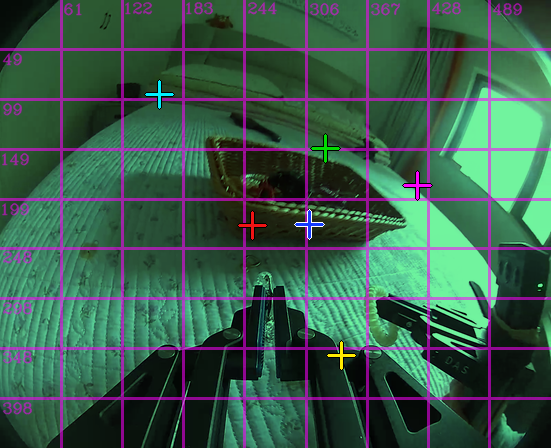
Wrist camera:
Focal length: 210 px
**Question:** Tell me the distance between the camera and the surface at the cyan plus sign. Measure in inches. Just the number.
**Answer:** 30.7

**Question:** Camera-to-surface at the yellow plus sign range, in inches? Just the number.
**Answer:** 2.6

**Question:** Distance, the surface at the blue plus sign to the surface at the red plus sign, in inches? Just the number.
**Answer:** 2.3

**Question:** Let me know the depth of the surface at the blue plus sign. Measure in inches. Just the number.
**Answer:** 8.4

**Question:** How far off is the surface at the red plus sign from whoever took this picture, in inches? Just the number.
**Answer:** 7.9

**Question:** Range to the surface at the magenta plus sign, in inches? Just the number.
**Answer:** 68.6

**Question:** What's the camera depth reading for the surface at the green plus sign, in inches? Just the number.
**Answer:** 35.9

